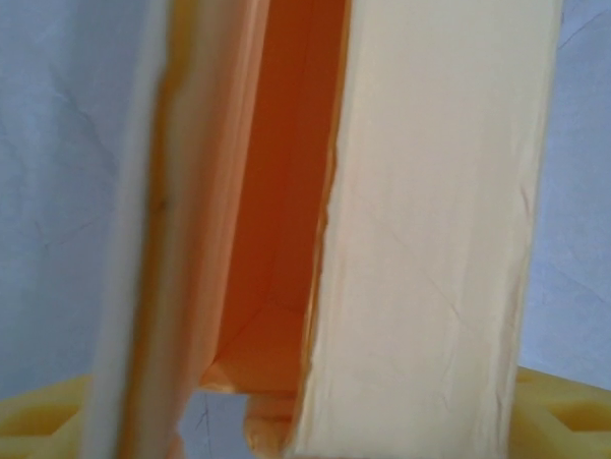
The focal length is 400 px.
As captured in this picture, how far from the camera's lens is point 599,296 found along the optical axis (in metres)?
0.16

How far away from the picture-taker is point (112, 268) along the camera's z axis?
159 millimetres

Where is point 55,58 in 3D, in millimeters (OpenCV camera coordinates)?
(-104, -71, 165)

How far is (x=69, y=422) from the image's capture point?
2.53 inches

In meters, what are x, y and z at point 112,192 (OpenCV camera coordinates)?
(-0.078, -0.015, 0.161)

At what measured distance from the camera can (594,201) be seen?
0.544 ft

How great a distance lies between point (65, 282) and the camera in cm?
15.9

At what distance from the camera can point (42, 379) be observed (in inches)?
6.16

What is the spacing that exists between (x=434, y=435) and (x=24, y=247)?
16.9 cm

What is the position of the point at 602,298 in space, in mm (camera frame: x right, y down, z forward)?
(123, 29, 163)

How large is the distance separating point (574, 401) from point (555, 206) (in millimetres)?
118

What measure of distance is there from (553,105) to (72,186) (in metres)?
0.20

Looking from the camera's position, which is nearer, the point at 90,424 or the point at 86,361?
the point at 90,424

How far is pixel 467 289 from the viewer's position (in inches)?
2.26

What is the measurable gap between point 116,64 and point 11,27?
4.6 centimetres

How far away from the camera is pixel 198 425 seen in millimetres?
157

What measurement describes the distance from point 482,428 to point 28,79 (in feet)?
0.65

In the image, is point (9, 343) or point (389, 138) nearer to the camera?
point (389, 138)

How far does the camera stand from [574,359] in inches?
6.36

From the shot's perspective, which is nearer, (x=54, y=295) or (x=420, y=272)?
(x=420, y=272)

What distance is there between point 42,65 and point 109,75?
0.03 meters
